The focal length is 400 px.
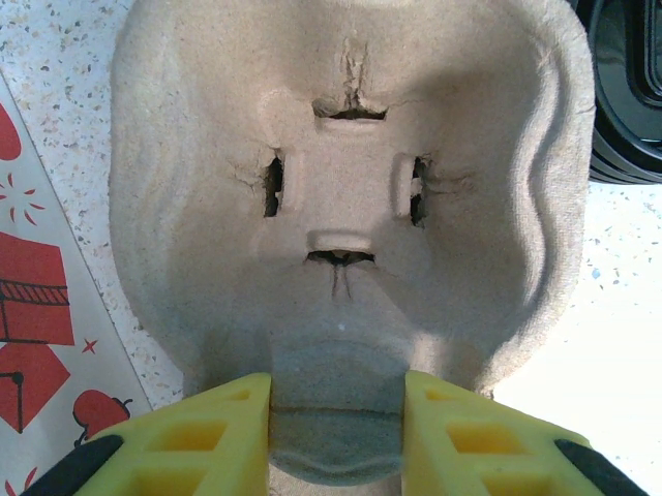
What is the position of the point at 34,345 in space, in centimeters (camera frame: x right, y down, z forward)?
(-11.0, 3.7, 14.8)

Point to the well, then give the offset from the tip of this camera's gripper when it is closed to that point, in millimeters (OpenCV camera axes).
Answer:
[347, 196], offset (4, -50, 34)

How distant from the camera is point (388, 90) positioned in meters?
0.120

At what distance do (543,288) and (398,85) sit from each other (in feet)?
0.228

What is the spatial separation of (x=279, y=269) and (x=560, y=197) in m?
0.074

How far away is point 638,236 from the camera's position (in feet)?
0.589

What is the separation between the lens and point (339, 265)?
0.406ft

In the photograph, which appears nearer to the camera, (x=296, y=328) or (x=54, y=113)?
(x=296, y=328)

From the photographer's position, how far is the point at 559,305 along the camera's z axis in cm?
8.8

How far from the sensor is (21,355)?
0.141 meters

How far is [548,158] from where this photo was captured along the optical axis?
89mm

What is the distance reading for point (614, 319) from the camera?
0.182 meters

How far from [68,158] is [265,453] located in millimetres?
181

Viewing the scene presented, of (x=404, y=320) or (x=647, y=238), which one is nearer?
(x=404, y=320)

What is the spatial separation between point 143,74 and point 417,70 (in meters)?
0.071

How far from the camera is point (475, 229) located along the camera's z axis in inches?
4.09

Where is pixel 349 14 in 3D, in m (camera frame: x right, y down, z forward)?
(0.004, -0.056, 0.097)

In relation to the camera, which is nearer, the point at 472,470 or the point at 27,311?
the point at 472,470
